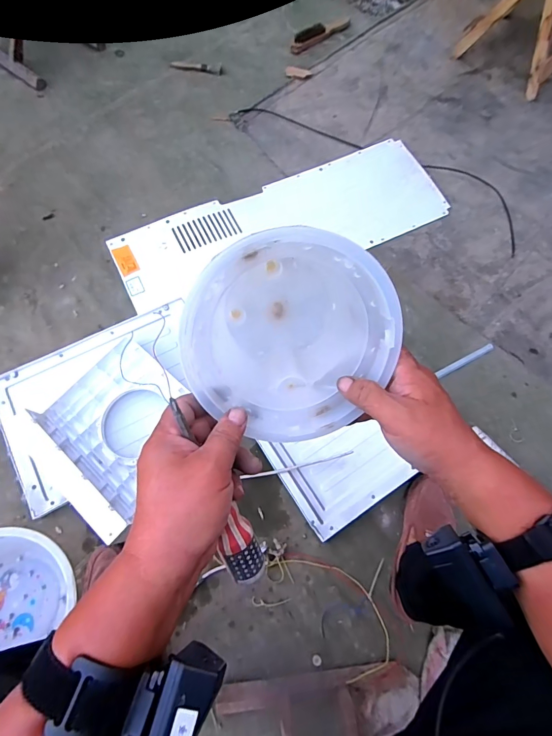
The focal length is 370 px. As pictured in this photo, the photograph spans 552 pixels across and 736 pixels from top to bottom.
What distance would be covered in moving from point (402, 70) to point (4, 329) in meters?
1.319

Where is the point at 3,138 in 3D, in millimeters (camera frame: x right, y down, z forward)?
(-683, -575, 937)

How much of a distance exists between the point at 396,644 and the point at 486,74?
1.560 metres

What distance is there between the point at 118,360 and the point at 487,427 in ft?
2.578

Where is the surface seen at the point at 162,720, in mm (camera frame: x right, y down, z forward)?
(-65, 202, 214)

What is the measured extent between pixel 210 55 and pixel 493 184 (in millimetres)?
884

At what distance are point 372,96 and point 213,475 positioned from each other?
126.4 cm

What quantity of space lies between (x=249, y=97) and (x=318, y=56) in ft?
0.940

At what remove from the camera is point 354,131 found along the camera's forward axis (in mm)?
1076

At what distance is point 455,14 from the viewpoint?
4.128 feet

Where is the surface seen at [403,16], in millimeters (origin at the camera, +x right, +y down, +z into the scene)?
(411, -1136, 1207)

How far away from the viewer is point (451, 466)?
281 mm

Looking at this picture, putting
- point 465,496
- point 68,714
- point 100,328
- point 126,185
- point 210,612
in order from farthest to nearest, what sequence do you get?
point 126,185, point 100,328, point 210,612, point 465,496, point 68,714

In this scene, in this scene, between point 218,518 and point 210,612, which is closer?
point 218,518

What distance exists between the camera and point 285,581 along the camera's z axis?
0.705 metres

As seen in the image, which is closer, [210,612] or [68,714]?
[68,714]

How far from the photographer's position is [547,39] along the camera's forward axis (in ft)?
3.365

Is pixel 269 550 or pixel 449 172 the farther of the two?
pixel 449 172

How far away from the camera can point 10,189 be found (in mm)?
913

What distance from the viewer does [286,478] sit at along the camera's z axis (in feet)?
2.443

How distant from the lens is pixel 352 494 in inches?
28.32

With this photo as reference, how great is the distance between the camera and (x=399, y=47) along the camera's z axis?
1170 millimetres

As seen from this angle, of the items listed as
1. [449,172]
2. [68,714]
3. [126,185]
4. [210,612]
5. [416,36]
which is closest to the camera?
[68,714]
